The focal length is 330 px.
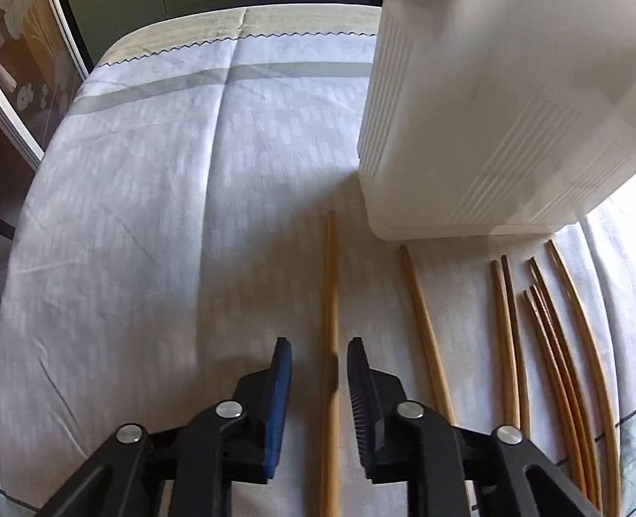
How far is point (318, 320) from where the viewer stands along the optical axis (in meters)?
0.138

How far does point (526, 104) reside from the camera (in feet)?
0.232

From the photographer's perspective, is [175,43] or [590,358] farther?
[175,43]

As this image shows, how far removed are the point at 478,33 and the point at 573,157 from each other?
0.073 m

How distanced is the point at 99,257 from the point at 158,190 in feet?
0.160

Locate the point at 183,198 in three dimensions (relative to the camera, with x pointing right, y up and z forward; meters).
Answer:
(-0.071, 0.032, 0.159)

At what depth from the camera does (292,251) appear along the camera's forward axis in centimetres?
15.0

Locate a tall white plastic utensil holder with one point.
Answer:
[505,107]

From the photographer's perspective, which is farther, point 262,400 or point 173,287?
point 173,287

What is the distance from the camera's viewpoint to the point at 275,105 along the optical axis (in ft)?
0.630

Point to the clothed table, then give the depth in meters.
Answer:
[161,213], 0.155 meters

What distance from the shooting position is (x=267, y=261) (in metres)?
0.148

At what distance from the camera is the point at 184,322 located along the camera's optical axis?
0.134m

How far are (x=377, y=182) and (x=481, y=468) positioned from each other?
0.345 feet

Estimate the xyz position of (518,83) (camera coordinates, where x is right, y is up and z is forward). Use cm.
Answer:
(5.2, 4.6, 6.4)

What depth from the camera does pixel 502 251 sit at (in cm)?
15.7

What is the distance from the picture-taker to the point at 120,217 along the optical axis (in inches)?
6.04

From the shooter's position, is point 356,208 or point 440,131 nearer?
point 440,131

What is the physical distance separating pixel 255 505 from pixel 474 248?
159 millimetres
